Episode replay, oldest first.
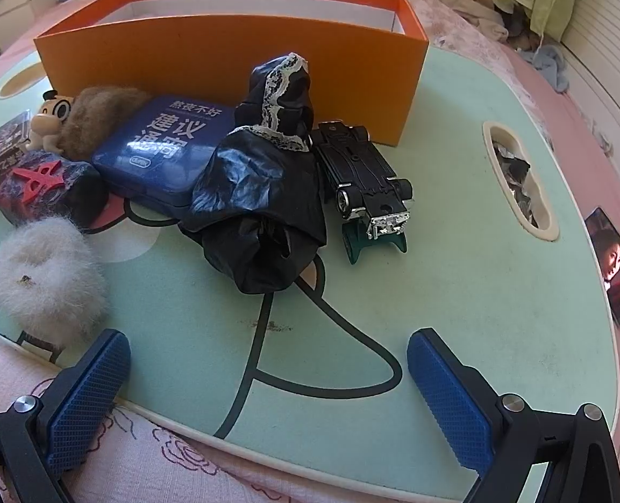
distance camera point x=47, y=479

The distance from the camera to point x=47, y=479 is 32 mm.

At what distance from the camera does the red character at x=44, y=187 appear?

Along the camera's viewing axis, the red character at x=44, y=187 is 97 mm out.

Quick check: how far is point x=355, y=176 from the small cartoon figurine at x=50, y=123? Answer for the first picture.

The estimated distance from the small cartoon figurine at x=50, y=123 to point x=355, y=176 is 145 mm.

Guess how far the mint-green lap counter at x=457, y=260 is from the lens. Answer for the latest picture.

The z-distance from the camera to the mint-green lap counter at x=457, y=260 is 131 mm.

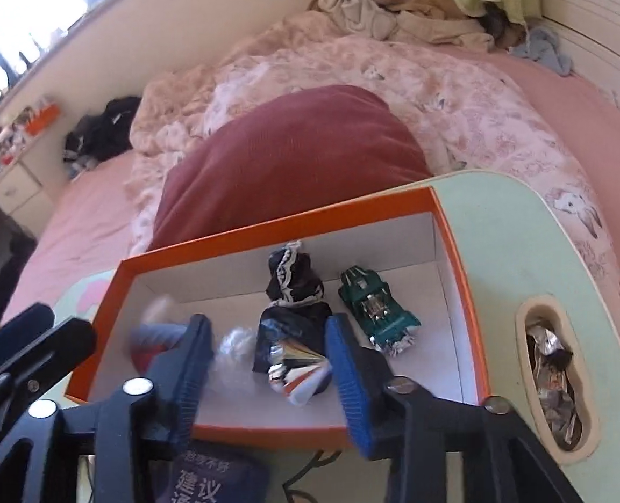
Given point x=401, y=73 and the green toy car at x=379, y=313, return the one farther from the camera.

In this photo, of point x=401, y=73 and the green toy car at x=379, y=313, the more distant one is point x=401, y=73.

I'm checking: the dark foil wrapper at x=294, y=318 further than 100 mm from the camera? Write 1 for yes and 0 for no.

1

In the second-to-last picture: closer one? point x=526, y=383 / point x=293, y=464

Between point x=526, y=383 and point x=293, y=464, the lens is nearest to point x=293, y=464.

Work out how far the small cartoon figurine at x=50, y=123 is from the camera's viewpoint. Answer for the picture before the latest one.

By my estimate, the small cartoon figurine at x=50, y=123 is 116 mm from the camera.

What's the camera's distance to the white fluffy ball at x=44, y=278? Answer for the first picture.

The photo places the white fluffy ball at x=44, y=278 at a depth of 79 mm.

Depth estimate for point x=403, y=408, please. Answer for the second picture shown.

The camera is separated from point x=403, y=408 by 71 mm.

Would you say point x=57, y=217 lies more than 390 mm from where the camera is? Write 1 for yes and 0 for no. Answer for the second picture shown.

1

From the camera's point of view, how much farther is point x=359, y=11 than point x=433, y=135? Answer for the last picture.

The distance from the camera to point x=359, y=11 minus the distance to point x=433, y=135 comes out to 321 mm.

